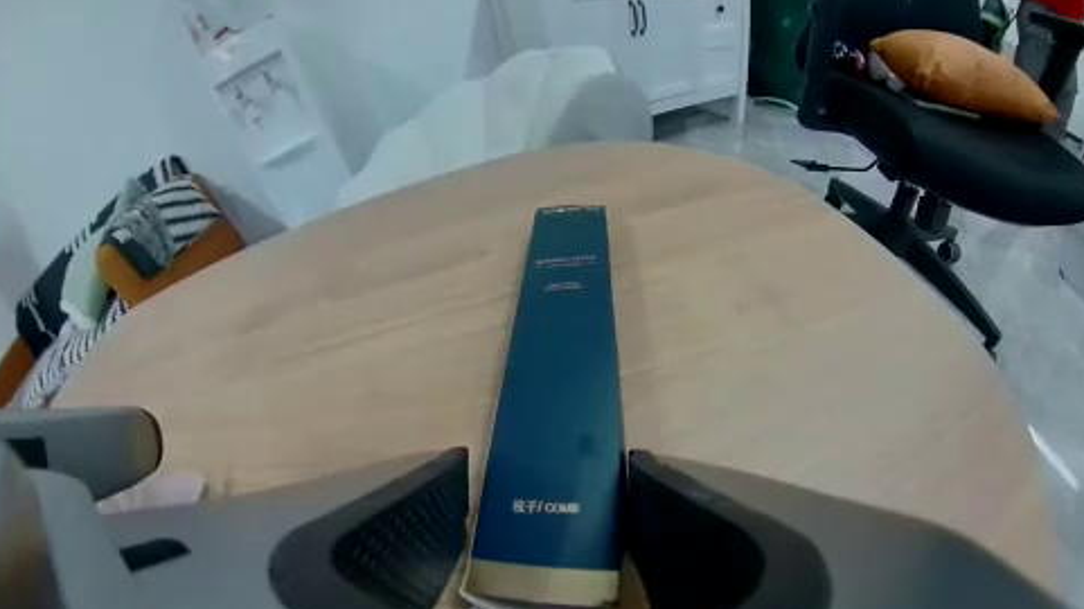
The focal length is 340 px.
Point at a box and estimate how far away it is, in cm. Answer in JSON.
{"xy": [553, 404], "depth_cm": 10.4}
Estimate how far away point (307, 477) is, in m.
0.118
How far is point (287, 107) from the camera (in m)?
0.805
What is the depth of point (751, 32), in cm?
130.1
